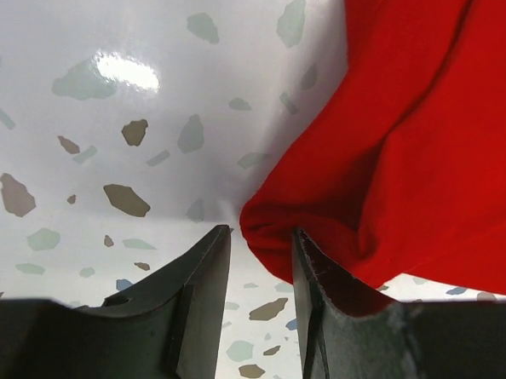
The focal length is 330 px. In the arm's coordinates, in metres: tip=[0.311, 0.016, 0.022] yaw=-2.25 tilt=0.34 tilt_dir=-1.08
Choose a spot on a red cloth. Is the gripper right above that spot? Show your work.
Red cloth: pixel (415, 176)
Where the gripper would land: (259, 227)
Offset right in the picture ≈ 0.070 m
Offset up in the picture ≈ 0.022 m
Picture right, in the arm's axes = (cos(yaw), sin(yaw)) = (cos(-2.25), sin(-2.25)) = (-0.628, -0.778)
Picture up, in the arm's axes = (-sin(yaw), cos(yaw)) = (0.778, -0.628)
Move = offset right · picture right + offset up · picture up = 0.070 · (-0.628, -0.778) + 0.022 · (0.778, -0.628) = (-0.027, -0.068) m
New position = tip + move = (0.311, 0.016) + (-0.027, -0.068) = (0.284, -0.052) m
Length of the move = √((-0.027)² + (-0.068)²) = 0.073 m
Lined up (within 0.02 m)? 0.073 ≥ 0.02, so no
